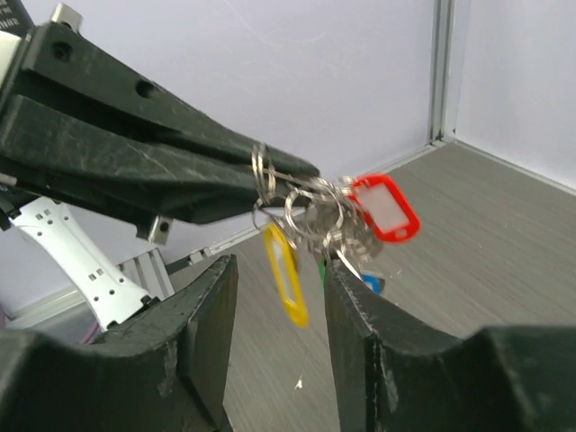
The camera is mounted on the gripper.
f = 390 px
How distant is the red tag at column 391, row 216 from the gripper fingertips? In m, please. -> 0.057
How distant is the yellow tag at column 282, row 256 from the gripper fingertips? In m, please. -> 0.014
